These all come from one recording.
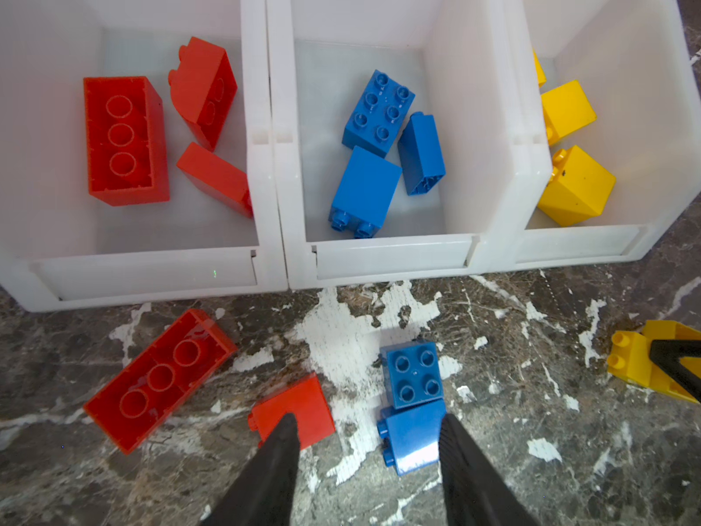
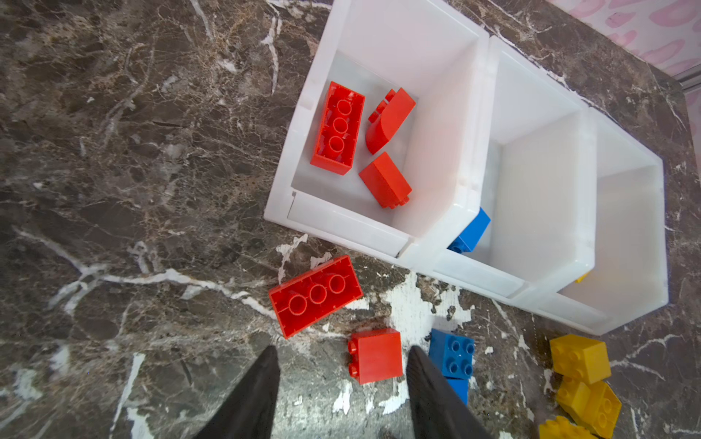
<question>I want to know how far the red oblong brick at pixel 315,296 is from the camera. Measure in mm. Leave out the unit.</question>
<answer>183</answer>
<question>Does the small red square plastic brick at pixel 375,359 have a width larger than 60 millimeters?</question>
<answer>no</answer>
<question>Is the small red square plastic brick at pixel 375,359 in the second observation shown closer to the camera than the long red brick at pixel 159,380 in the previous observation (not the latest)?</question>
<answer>no</answer>
